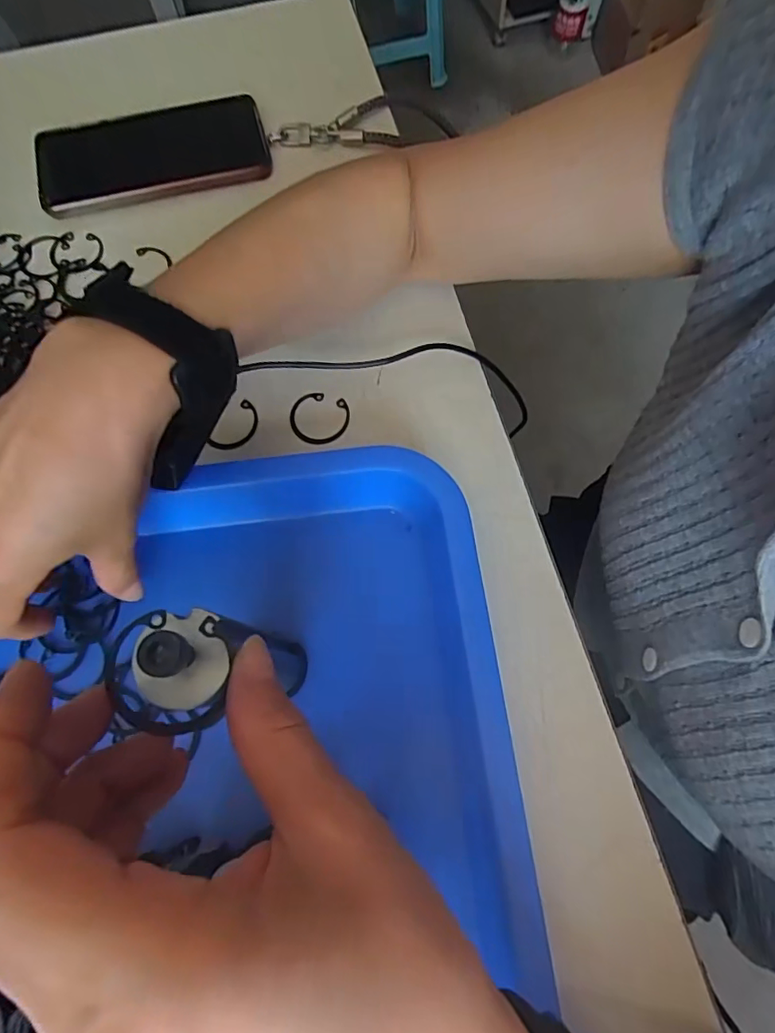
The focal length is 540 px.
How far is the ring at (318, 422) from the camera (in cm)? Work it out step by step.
Edge pixels: (288, 419), (350, 419)
Physical span ≈ 3.8 cm
Span in pixels = 350 - 288 = 62 px
Distance from the camera = focal length × physical span / span in pixels = 540 × 3.8 / 62 = 33.1 cm
